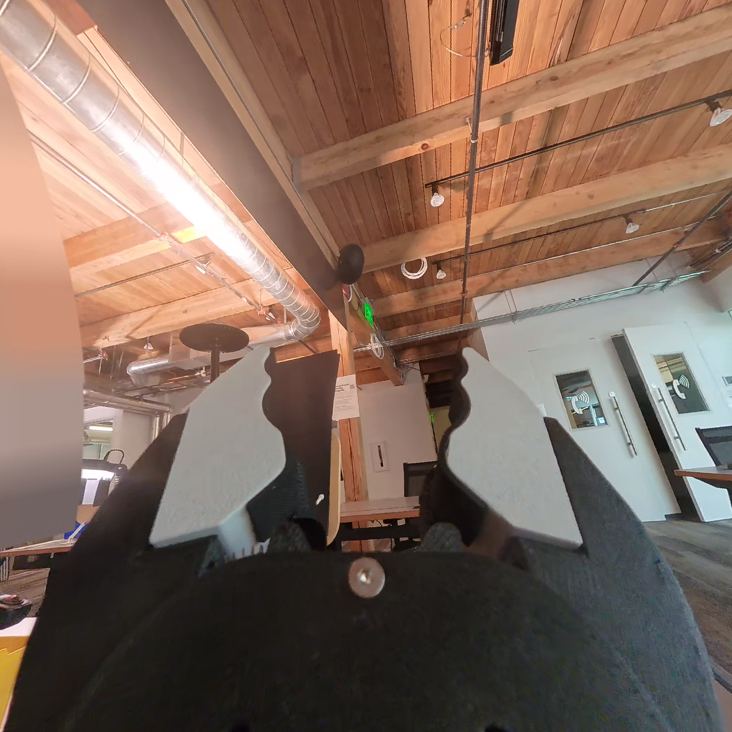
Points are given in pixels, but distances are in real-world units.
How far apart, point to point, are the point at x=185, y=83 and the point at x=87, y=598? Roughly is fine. 1.9 m
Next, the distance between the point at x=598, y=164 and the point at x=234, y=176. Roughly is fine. 3.3 m
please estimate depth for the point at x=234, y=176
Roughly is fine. 1.6 m
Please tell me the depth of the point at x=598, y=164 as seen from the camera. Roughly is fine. 2.9 m
